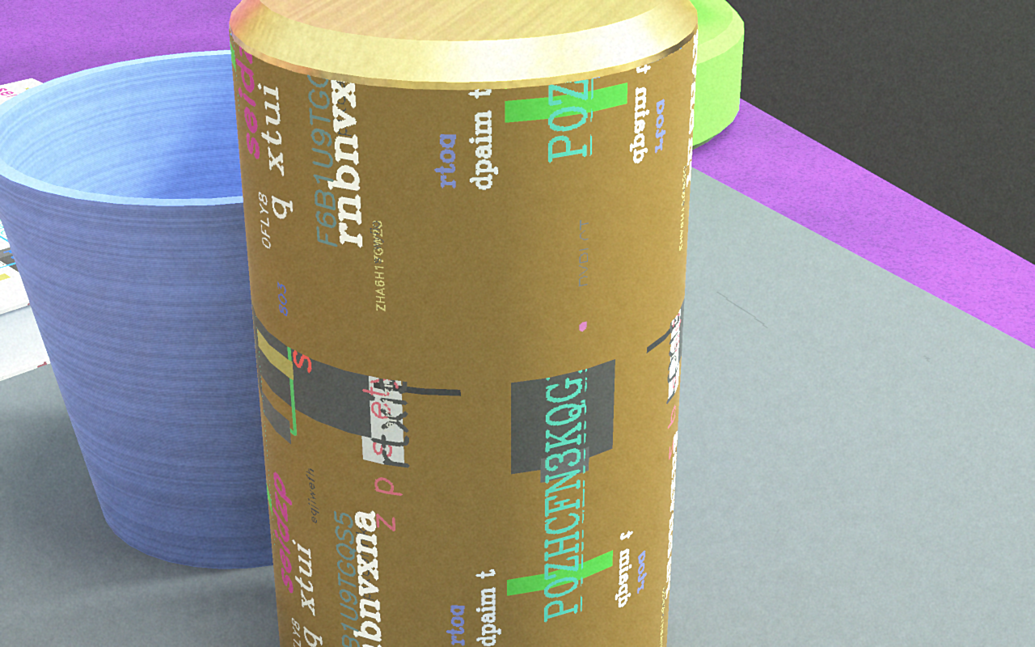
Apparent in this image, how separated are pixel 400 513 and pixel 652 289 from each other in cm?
4.8

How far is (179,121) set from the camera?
33.5cm

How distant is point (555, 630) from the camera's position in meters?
0.235

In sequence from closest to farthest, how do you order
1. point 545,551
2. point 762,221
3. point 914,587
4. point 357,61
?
1. point 357,61
2. point 545,551
3. point 914,587
4. point 762,221

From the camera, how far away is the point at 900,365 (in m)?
0.381

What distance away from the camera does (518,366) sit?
213 millimetres

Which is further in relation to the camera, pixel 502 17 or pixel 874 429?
pixel 874 429

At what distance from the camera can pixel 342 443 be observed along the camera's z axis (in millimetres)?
223

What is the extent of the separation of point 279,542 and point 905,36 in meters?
0.734

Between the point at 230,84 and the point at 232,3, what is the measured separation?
363mm

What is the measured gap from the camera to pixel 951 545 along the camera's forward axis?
31.2cm

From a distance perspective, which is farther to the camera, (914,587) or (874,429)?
(874,429)

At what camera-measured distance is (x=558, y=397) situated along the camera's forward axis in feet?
0.713

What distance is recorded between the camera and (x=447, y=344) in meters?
0.211

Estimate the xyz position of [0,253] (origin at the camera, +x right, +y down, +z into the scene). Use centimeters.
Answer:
(-13.0, -1.8, 39.7)

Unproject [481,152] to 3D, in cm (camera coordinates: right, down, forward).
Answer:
(-0.5, -2.2, 19.9)

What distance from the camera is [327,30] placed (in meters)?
0.201

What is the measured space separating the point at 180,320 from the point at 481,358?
0.261ft

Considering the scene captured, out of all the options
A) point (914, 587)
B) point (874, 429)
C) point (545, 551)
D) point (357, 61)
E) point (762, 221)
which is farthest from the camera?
point (762, 221)

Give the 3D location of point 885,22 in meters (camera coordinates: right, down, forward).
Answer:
(0.214, -0.175, 0.920)

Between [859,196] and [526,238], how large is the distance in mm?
296

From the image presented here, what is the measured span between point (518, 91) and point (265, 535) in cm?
13.5
